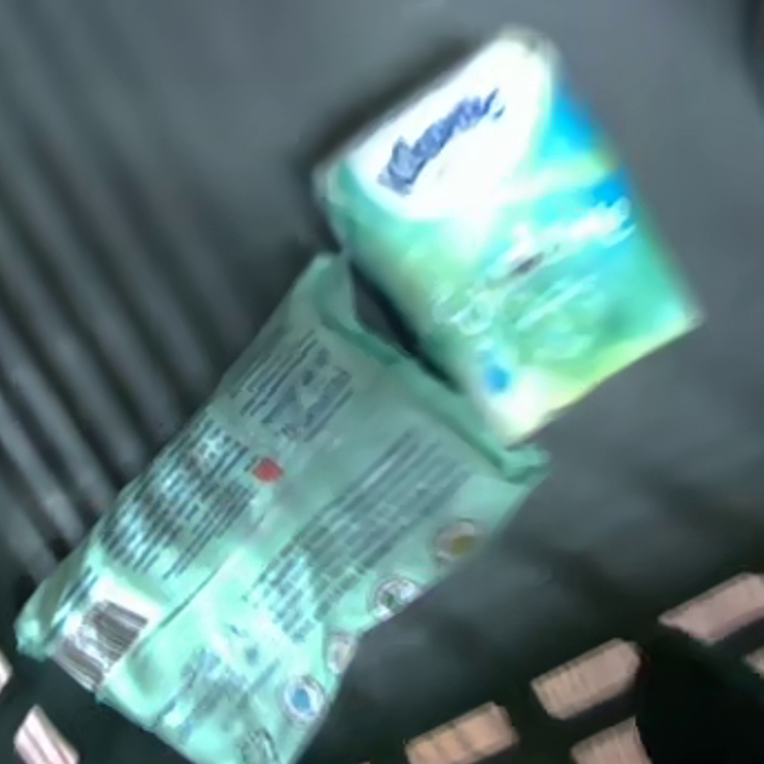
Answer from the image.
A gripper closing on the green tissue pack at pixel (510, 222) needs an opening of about 0.055 m.
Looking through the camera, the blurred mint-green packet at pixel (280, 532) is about 0.166 m away.
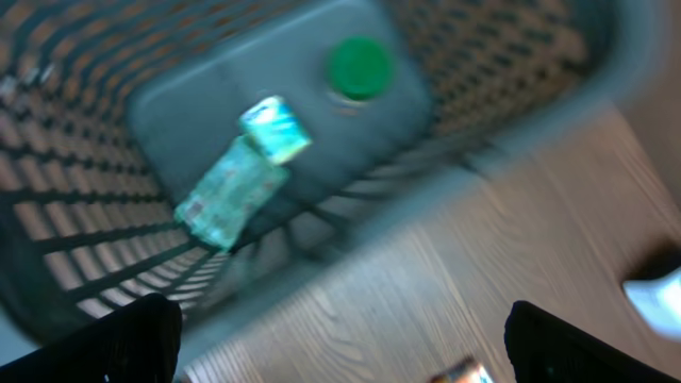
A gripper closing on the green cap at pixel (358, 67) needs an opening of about 0.070 m.
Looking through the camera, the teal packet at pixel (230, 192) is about 0.403 m away.
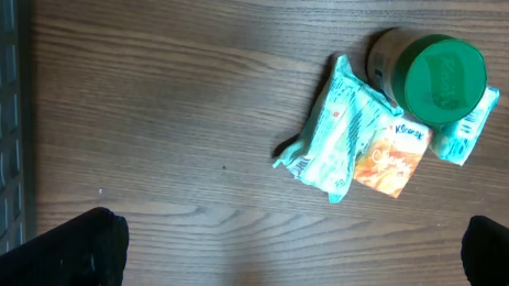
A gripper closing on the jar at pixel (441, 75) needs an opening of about 0.060 m.
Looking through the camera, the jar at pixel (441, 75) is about 0.257 m away.
